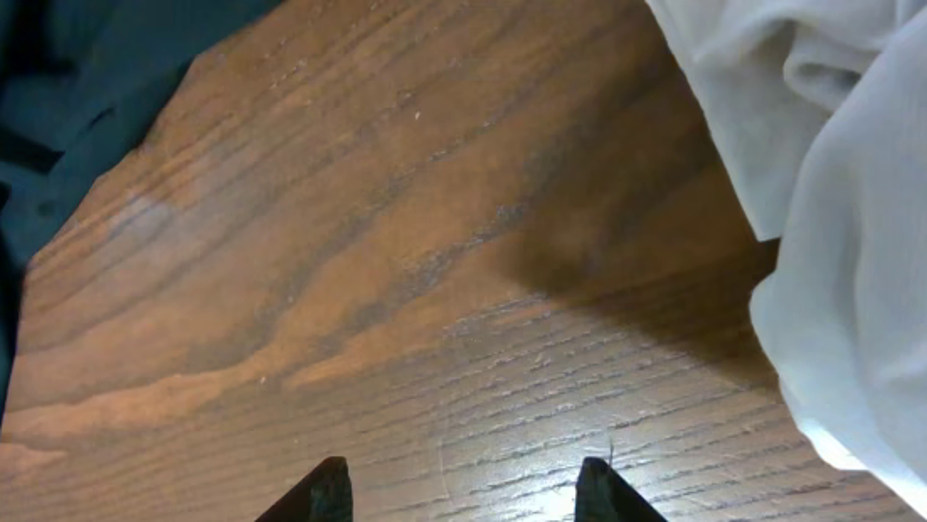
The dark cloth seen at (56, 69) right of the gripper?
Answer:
nope
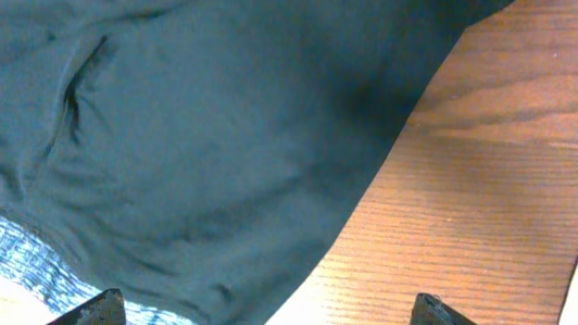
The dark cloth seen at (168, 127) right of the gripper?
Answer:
nope
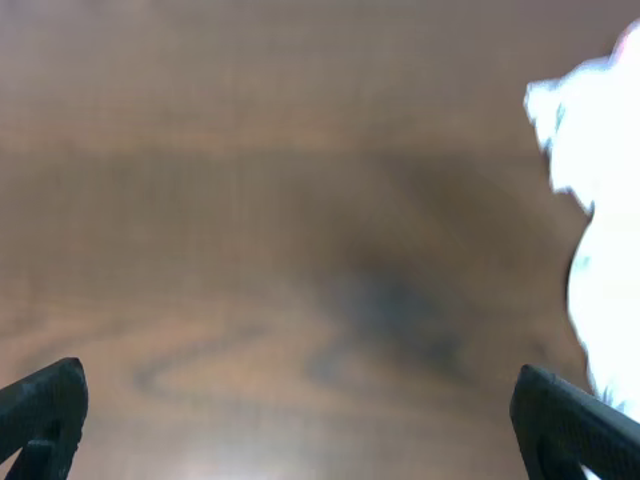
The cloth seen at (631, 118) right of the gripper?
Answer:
yep
